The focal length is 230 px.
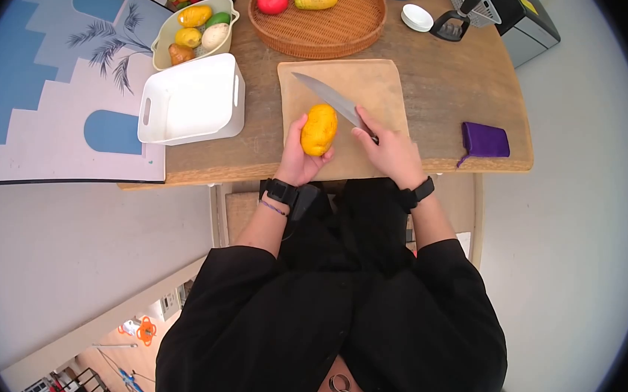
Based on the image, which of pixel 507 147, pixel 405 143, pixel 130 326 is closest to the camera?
pixel 405 143

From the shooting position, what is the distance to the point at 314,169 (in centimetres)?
42.9

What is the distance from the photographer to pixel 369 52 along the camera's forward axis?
0.469 metres

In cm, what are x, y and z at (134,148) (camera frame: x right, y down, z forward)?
(-40.7, -11.2, 39.4)

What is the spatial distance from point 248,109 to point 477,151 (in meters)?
0.549

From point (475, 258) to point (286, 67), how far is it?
63.59 inches

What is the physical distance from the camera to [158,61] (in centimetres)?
40.5

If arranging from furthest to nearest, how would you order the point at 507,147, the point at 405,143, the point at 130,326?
the point at 130,326, the point at 507,147, the point at 405,143

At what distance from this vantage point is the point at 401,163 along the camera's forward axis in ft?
1.142

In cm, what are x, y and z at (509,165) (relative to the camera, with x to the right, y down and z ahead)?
(57.0, -8.9, 47.6)

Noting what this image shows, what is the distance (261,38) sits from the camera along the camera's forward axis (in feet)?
1.516

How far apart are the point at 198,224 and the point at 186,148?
67.5 centimetres

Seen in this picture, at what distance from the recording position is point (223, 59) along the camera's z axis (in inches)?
14.69

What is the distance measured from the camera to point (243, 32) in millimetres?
471

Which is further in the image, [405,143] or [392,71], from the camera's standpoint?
[392,71]

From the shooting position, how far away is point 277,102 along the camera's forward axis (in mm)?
469

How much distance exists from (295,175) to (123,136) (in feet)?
1.321

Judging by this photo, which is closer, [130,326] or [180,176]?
[180,176]

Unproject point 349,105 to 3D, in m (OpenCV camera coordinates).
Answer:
(0.067, -0.167, 0.398)

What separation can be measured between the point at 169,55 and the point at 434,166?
2.309 ft

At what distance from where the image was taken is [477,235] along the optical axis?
49.05 inches

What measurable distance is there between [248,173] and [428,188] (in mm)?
354

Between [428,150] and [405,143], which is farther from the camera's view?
[428,150]
